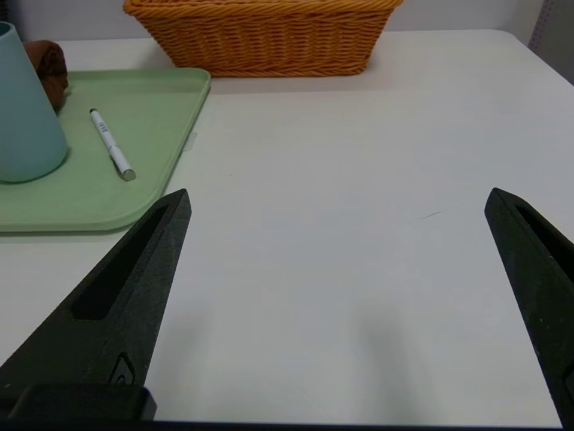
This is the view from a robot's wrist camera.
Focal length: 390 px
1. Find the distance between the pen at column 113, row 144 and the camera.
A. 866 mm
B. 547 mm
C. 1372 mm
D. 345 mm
D
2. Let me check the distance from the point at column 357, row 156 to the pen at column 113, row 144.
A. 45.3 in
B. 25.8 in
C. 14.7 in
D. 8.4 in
D
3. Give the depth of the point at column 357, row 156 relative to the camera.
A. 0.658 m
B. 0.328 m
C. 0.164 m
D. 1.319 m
B
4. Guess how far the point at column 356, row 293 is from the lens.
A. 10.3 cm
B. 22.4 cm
B
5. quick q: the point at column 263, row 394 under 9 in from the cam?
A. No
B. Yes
B
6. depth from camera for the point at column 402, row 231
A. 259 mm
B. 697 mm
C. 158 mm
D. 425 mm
A
